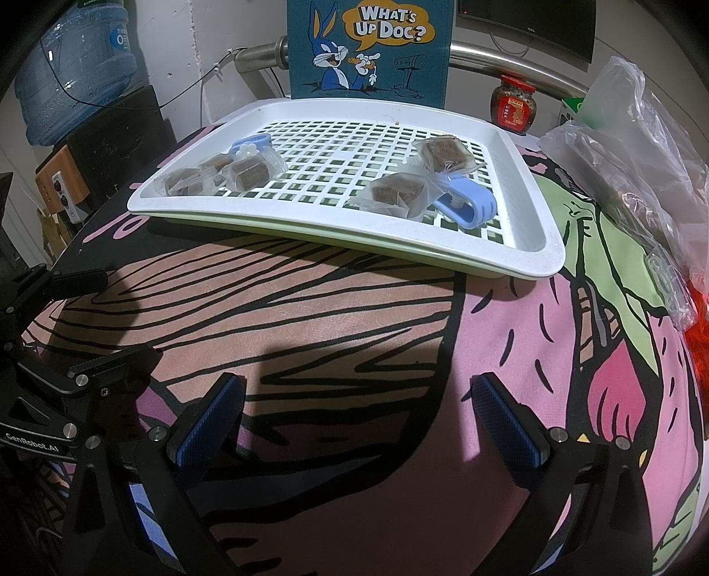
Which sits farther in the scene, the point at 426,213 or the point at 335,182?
the point at 335,182

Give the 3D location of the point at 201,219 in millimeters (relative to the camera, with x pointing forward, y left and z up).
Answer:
(139, 92, 47)

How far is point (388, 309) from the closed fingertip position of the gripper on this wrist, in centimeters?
3.5

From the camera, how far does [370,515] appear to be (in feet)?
0.263

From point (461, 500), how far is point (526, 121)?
0.513 m

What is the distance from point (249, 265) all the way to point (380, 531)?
15.5 cm

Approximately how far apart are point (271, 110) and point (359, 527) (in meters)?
0.418

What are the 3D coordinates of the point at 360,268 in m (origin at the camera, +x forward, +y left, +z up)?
(0.154, -0.002, 0.016)

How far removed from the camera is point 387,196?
14.0 centimetres

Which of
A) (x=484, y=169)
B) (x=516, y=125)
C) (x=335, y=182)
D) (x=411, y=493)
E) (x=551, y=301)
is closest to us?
(x=411, y=493)

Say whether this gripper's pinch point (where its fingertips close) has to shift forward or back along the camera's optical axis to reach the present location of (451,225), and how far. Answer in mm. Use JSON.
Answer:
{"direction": "forward", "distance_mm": 31}

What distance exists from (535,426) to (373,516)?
68mm

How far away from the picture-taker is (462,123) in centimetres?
25.5

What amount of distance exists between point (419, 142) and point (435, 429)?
0.559ft

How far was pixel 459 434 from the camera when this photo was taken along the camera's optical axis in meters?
0.099

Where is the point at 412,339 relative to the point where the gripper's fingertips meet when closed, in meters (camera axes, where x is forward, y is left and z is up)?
(-0.002, -0.025, 0.016)

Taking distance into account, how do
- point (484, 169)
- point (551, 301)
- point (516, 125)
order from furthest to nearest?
point (516, 125)
point (484, 169)
point (551, 301)

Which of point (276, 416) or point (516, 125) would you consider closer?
point (276, 416)

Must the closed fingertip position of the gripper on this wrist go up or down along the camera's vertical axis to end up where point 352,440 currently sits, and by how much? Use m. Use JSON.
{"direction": "down", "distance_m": 0.021}

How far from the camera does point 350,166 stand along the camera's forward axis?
8.08 inches

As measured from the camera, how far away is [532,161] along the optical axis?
0.855ft

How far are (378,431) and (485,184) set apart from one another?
20.3cm

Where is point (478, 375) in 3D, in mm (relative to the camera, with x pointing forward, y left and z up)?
(115, -57, -36)

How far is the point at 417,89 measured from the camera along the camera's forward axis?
0.322 meters

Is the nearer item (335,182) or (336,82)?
(335,182)

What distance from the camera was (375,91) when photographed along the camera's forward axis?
1.126 ft

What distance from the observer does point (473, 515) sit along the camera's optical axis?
76 millimetres
